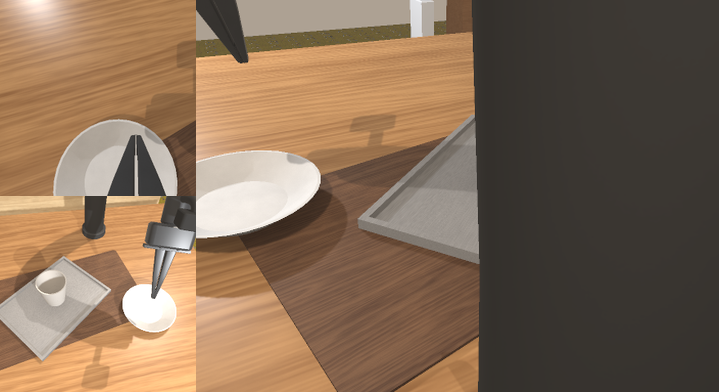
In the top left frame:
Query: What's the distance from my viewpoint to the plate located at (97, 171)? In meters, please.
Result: 0.288 m
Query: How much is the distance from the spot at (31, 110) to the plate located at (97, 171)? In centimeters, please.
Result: 13.9 cm
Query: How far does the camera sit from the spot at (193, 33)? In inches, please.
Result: 13.2 in
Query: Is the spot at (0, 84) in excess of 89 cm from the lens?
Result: no
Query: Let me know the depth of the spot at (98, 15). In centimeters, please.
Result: 37.9 cm
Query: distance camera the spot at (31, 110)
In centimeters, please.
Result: 33.9 cm
